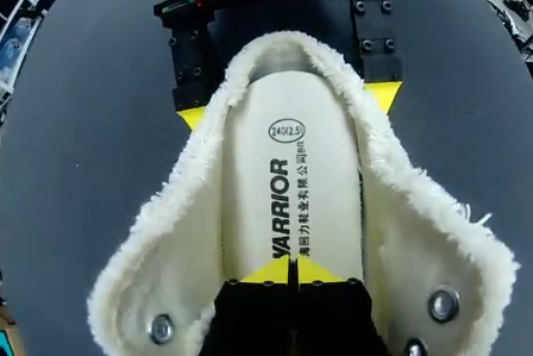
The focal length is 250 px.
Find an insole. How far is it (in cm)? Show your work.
Location: (290, 193)
Edges: (289, 71), (292, 257)
Size in pixels = √((292 − 289)² + (257 − 71)²) = 186 px
Real size ≈ 8.6 cm
Depth = focal length × real size ÷ size in pixels = 250 × 8.6 ÷ 186 = 11.6 cm
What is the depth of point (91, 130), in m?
0.160
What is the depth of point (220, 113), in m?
0.097
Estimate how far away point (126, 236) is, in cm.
13.9
